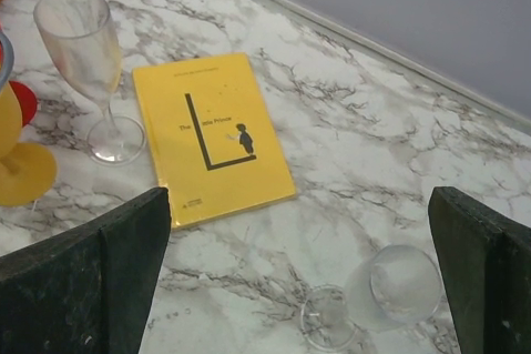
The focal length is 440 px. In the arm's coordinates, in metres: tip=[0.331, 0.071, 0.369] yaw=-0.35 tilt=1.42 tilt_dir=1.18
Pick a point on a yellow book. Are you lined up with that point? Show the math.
Yellow book: pixel (215, 149)
Where the gripper would land if lowered vertically: (230, 331)
Error right in the picture: about -0.035 m
Error up in the picture: about 0.199 m
Picture right, in the arm's axes = (cos(yaw), sin(yaw)) = (cos(-0.35), sin(-0.35)) = (0.939, -0.343)
Picture up, in the arm's axes = (-sin(yaw), cos(yaw)) = (0.343, 0.939)
Move = error right * picture right + error up * picture up = -0.035 * (0.939, -0.343) + 0.199 * (0.343, 0.939) = (0.035, 0.199) m
New position = tip + move = (0.331, 0.071) + (0.035, 0.199) = (0.366, 0.270) m
Distance to move = sqrt(0.035^2 + 0.199^2) = 0.202 m
Lined up (within 0.02 m)? 0.202 >= 0.02, so no
